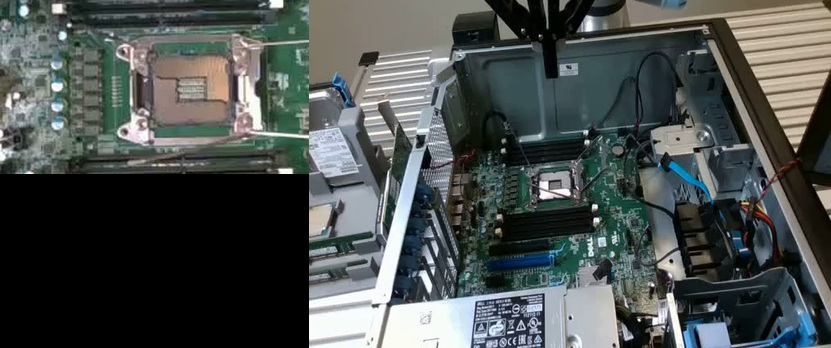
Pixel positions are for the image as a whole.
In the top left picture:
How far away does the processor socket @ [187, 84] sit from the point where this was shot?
35 cm
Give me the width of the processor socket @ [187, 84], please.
9 cm
